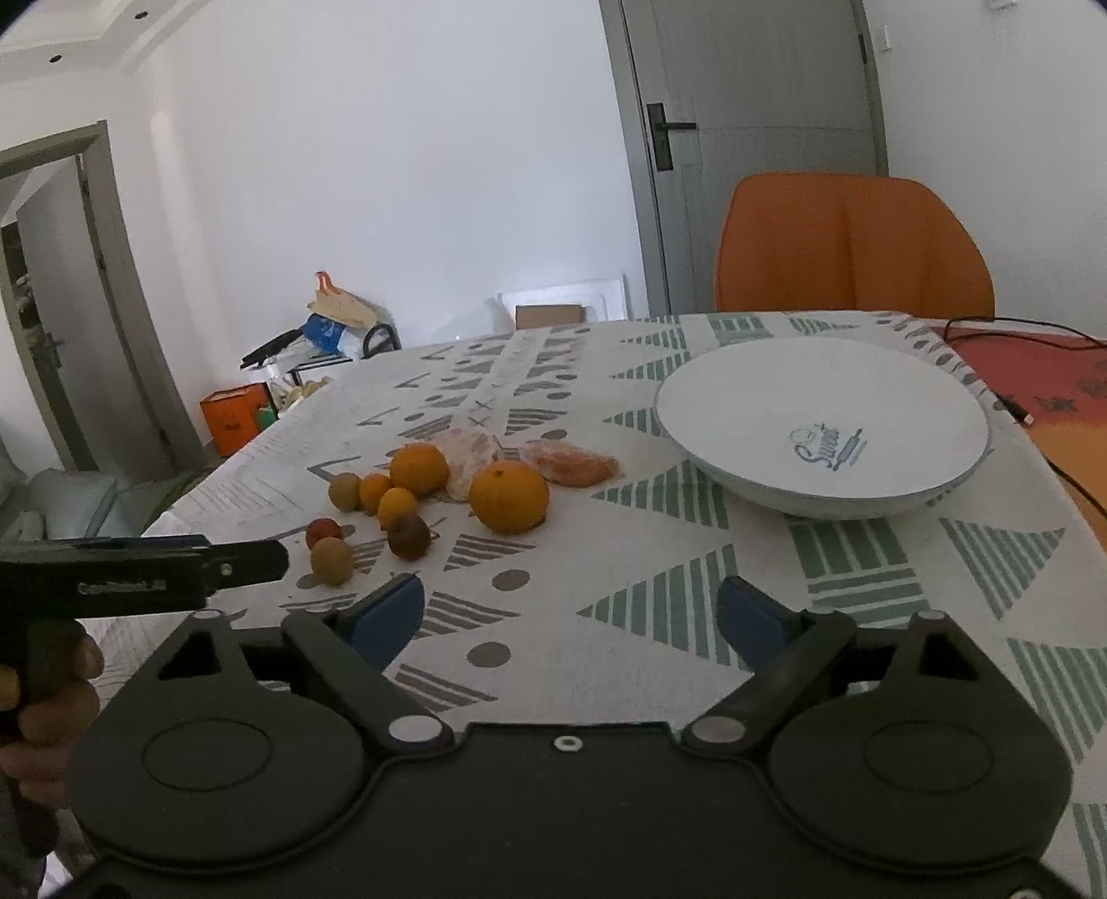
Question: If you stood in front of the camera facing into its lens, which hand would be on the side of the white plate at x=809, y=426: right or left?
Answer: left

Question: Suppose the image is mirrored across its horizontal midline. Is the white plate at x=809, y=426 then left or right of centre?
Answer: right

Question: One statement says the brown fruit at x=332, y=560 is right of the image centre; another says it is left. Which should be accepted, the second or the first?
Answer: the second

